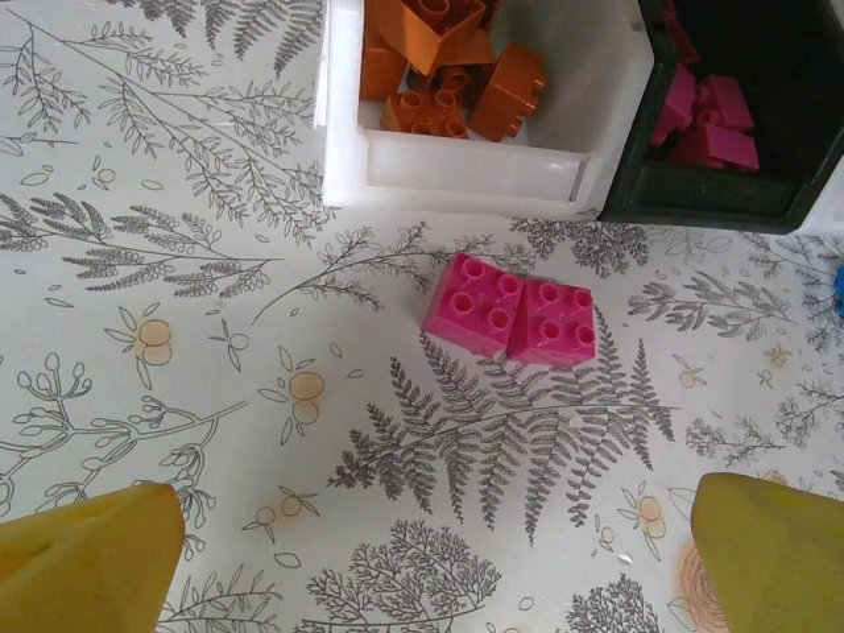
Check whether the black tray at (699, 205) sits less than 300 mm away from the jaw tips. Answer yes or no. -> yes
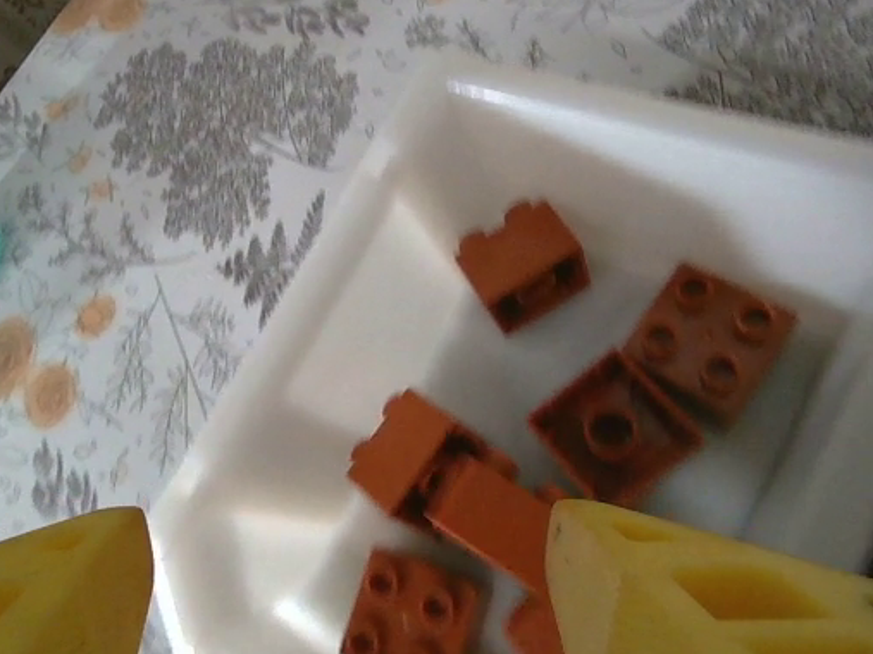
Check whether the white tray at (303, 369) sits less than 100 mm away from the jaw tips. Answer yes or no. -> yes
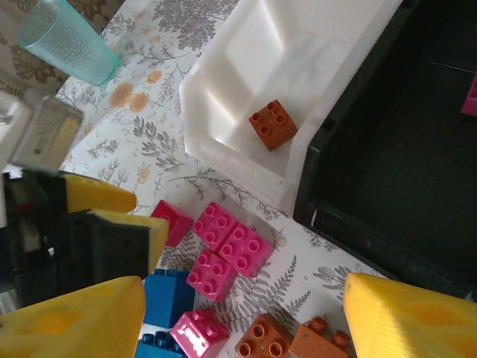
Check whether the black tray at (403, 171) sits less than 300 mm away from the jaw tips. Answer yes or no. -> yes
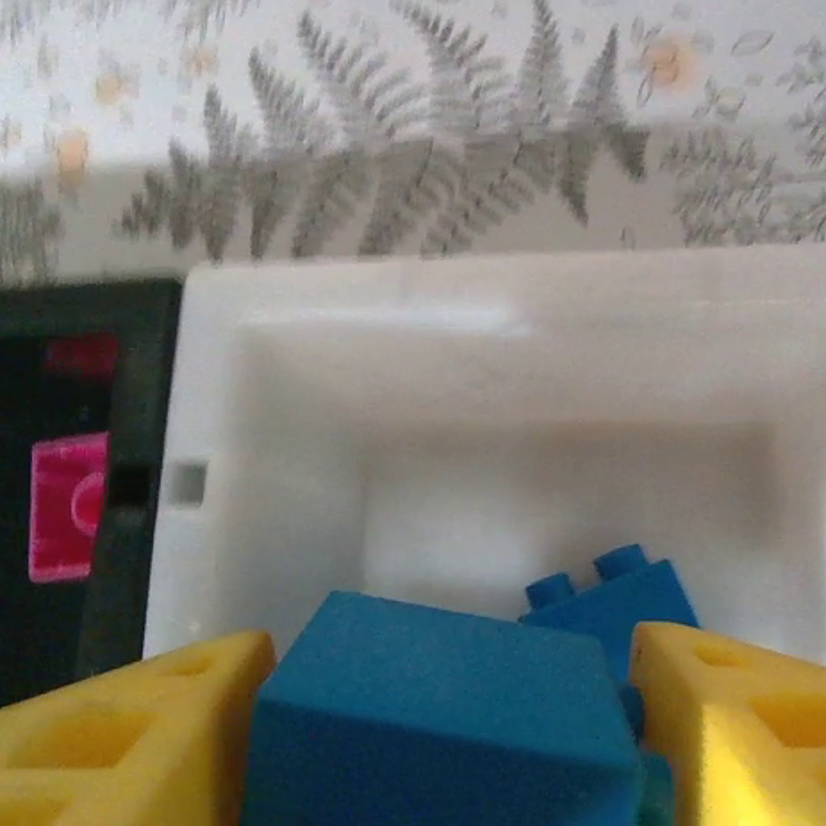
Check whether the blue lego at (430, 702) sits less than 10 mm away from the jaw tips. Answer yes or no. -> no
